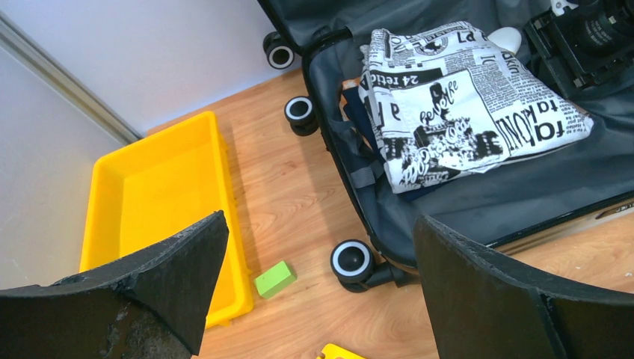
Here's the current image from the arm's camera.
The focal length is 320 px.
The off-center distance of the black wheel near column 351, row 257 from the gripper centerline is 1.4 inches to the right.
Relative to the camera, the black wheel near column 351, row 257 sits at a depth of 15.5 inches.
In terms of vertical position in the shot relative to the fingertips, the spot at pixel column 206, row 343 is further down.
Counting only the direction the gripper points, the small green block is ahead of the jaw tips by 3.6 inches.
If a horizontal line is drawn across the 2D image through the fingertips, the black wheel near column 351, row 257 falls below it.
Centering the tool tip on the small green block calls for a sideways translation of 2.3 inches to the left.
